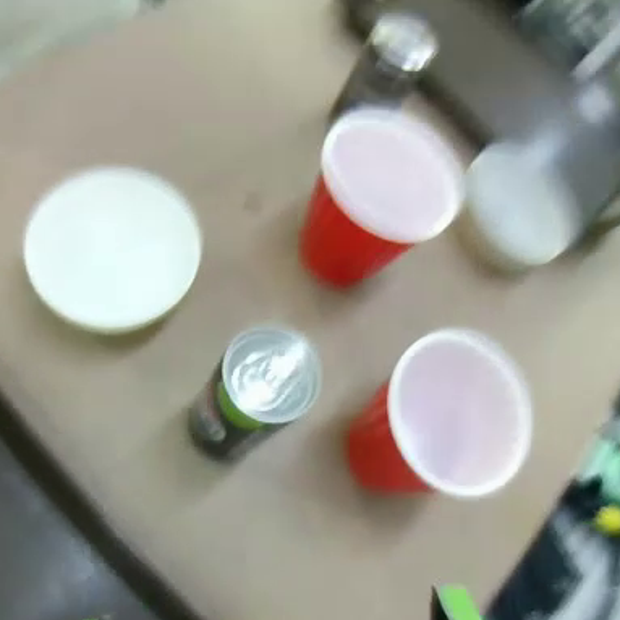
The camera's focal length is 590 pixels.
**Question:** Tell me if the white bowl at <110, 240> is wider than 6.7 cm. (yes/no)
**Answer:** yes

